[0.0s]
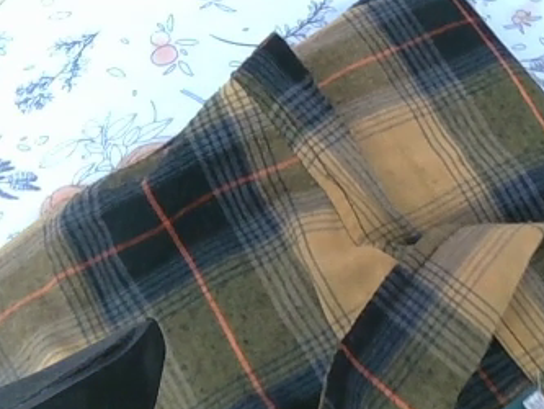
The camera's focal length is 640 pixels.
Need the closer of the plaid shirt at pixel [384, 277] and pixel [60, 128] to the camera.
The plaid shirt at pixel [384, 277].
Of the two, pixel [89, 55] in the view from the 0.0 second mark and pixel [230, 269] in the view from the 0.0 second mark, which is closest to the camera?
Pixel [230, 269] in the view from the 0.0 second mark.
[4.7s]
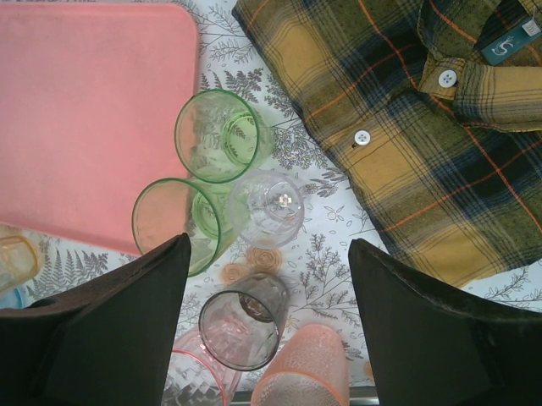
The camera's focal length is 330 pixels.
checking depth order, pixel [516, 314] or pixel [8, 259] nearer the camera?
Pixel [516, 314].
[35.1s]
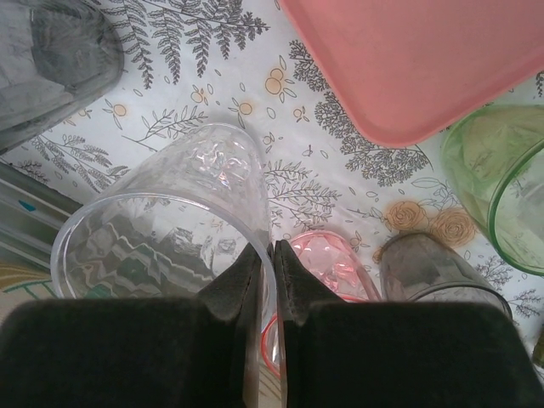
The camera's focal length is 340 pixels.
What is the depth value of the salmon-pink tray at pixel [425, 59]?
8.2 inches.
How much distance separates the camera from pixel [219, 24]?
8.2 inches.
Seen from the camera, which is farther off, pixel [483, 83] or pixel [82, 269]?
Pixel [483, 83].
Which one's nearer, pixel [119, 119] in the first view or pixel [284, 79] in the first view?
Pixel [284, 79] in the first view.
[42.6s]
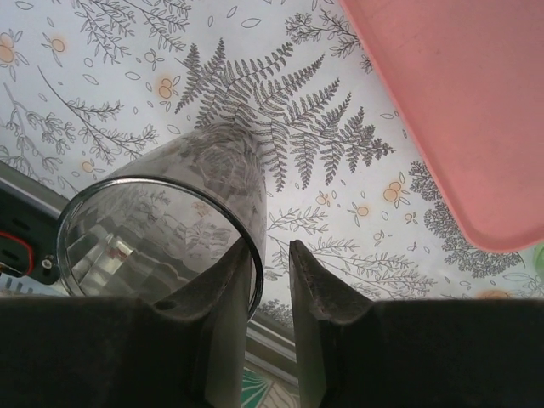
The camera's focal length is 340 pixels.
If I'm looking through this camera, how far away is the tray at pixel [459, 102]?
8.6 inches.
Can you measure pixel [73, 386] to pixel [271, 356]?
13.5 inches.
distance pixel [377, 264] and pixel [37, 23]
12.2 inches.
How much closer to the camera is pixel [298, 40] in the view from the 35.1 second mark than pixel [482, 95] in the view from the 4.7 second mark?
1.2 inches.
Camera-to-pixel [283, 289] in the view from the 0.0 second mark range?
9.5 inches.
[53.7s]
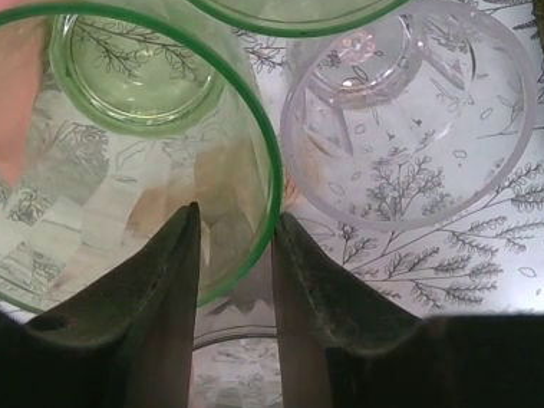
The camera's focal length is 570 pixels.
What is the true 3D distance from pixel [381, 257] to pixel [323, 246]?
1.1 inches.
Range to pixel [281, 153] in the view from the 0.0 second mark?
9.7 inches.
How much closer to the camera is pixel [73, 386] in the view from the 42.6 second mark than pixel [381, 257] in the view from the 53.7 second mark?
9.0 inches.
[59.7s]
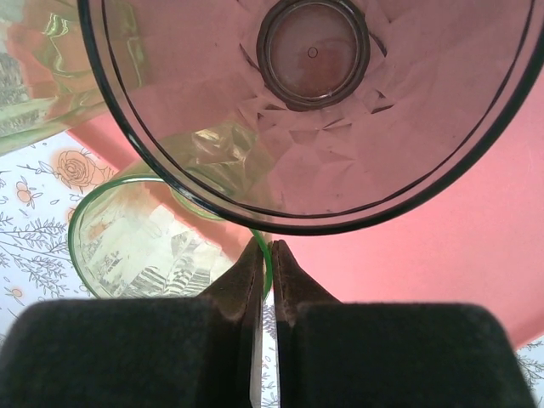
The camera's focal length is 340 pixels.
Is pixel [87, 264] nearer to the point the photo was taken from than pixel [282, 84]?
Yes.
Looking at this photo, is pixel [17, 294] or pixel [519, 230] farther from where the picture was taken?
Pixel [17, 294].
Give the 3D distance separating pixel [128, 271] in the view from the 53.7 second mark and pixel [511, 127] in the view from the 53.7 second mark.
7.0 inches.
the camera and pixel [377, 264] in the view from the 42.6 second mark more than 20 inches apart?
No.
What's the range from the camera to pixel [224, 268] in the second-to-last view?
5.9 inches.
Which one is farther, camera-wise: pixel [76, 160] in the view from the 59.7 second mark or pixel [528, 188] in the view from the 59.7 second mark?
Pixel [76, 160] in the view from the 59.7 second mark.
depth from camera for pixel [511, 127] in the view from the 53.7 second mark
8.9 inches.
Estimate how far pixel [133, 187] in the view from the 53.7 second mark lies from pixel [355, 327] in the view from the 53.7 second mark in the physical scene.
5.7 inches.
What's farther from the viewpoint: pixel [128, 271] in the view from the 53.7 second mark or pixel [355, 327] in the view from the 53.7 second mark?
Pixel [128, 271] in the view from the 53.7 second mark.
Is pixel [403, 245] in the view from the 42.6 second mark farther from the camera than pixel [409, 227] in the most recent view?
Yes.
